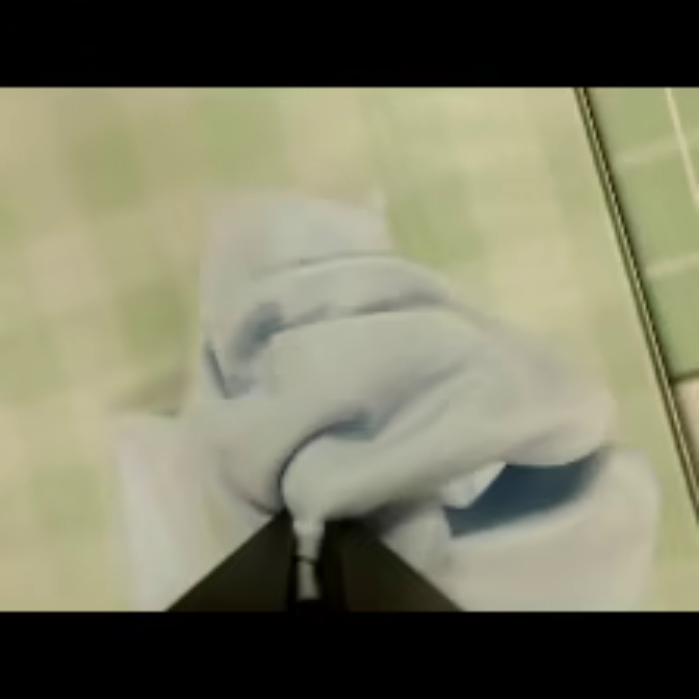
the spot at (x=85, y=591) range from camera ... 41.0 centimeters
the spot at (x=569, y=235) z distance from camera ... 37.4 centimeters
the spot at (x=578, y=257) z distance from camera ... 37.2 centimeters
